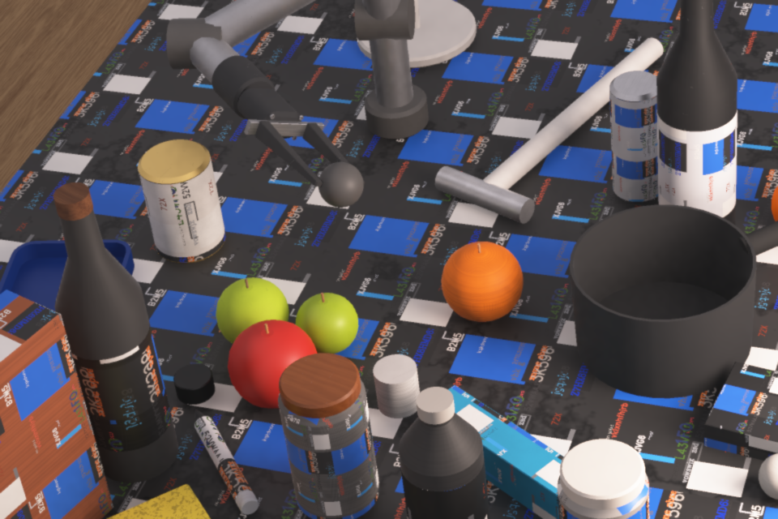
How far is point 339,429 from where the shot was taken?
5.275 ft

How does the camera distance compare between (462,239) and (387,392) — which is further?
(462,239)

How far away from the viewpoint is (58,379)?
160.5cm

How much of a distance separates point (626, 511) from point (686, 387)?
286 mm

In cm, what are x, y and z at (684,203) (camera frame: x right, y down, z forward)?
(28.8, -5.5, 188.0)

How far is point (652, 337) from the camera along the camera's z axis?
1715 mm

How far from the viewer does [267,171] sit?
2101 mm

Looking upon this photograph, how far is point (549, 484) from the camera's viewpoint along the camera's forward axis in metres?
1.633

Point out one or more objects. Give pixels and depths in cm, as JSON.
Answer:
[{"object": "cylinder", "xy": [396, 386], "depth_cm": 175.2}, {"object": "marker", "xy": [225, 464], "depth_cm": 172.9}]

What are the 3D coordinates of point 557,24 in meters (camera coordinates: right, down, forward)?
(0.198, -0.277, 2.273)

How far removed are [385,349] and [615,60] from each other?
0.537 metres

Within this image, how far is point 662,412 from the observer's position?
174.8cm

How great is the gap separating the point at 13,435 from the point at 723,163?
72.7cm

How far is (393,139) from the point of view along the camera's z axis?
6.957 feet

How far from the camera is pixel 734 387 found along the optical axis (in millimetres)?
1724

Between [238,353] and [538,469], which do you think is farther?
[238,353]

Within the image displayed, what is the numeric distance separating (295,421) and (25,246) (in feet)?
1.703

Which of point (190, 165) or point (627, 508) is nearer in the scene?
point (627, 508)
